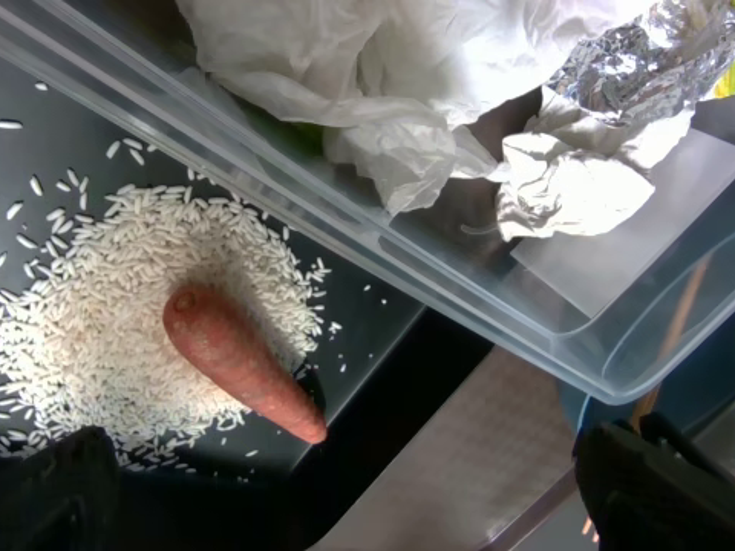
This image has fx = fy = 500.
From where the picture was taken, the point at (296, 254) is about 212 mm away.
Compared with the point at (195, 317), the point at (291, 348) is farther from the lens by 63 mm.
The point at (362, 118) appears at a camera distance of 145 mm.
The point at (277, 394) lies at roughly 214 mm from the camera.
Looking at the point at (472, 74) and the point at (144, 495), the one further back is the point at (144, 495).
